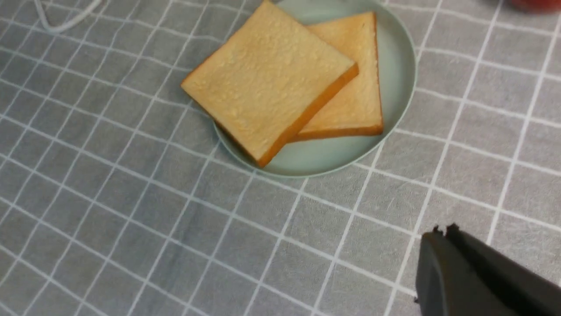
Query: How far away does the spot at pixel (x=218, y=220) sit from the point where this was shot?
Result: It's about 34.4 centimetres away.
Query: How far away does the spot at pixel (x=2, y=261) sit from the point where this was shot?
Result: It's about 39.3 centimetres away.
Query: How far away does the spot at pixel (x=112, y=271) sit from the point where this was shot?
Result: It's about 35.4 centimetres away.
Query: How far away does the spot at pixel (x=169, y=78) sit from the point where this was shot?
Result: It's about 42.1 centimetres away.
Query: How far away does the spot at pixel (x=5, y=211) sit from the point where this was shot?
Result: It's about 41.8 centimetres away.
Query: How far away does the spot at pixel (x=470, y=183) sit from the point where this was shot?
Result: It's about 29.9 centimetres away.
